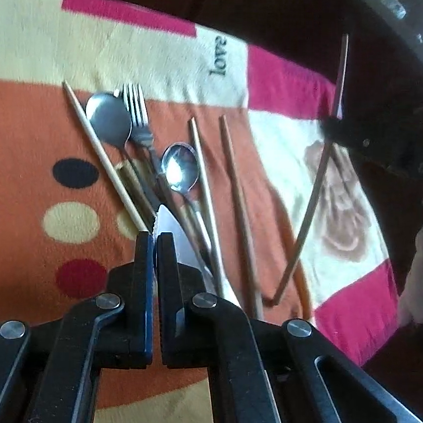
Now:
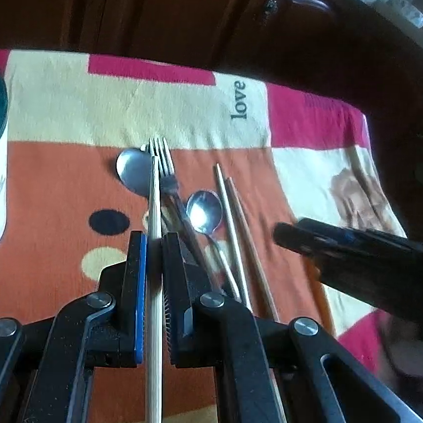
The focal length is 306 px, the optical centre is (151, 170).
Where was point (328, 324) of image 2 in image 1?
[305, 298]
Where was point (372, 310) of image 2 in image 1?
[346, 284]
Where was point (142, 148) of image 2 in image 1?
[115, 94]
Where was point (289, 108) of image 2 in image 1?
[268, 72]
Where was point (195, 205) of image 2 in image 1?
[172, 160]
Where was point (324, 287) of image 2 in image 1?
[300, 260]
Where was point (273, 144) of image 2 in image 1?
[250, 106]
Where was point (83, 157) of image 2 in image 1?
[49, 99]
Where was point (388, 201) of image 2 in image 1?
[358, 179]
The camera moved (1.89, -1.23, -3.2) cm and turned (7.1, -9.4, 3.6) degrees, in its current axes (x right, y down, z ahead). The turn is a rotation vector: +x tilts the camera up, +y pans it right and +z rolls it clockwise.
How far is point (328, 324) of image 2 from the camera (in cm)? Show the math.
Match in image 1: (305, 298)
Lens distortion: too large to triangulate
Depth ~ 24.1 cm
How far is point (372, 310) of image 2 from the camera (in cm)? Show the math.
Match in image 1: (346, 284)
Lens distortion: too large to triangulate
Depth ~ 26.5 cm
